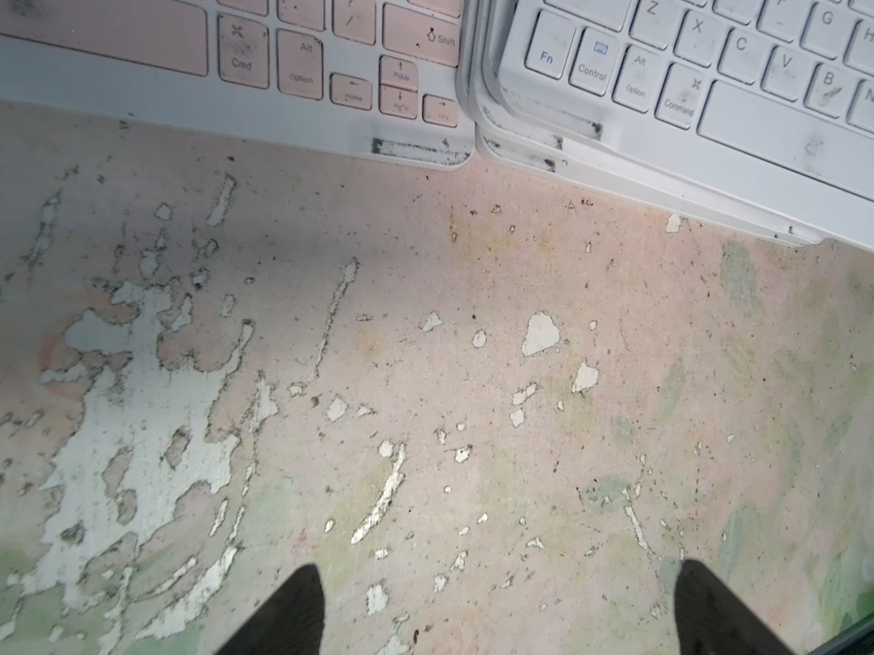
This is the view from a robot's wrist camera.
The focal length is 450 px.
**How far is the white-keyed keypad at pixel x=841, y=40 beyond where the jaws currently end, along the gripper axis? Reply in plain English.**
Depth-wise, along the approach, the white-keyed keypad at pixel x=841, y=40 lies in front of the fingers by 134 millimetres.

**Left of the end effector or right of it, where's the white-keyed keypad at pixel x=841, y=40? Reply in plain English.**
To reach the white-keyed keypad at pixel x=841, y=40, the hand has to go right.

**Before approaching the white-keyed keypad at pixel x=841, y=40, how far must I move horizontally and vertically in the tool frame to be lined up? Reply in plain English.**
The in-plane displacement from the gripper axis to the white-keyed keypad at pixel x=841, y=40 amounts to 130 millimetres right and 96 millimetres up.

